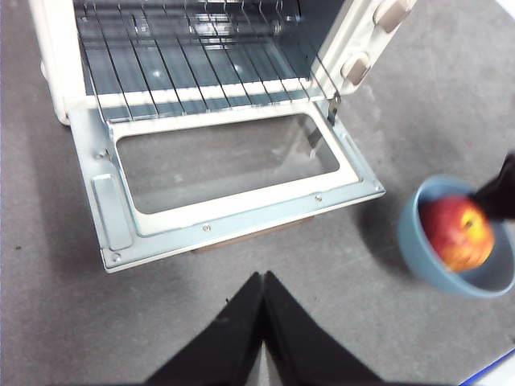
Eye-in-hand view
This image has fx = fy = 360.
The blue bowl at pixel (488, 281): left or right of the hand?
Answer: right
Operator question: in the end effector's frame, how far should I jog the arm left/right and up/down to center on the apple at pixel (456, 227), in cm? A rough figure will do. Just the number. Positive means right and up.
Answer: [20, -9]
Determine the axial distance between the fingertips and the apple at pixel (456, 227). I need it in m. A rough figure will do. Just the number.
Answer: 0.23
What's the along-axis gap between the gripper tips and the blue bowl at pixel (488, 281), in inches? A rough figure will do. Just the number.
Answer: 9
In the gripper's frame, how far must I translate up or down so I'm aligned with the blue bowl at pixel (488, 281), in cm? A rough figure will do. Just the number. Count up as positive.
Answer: -15
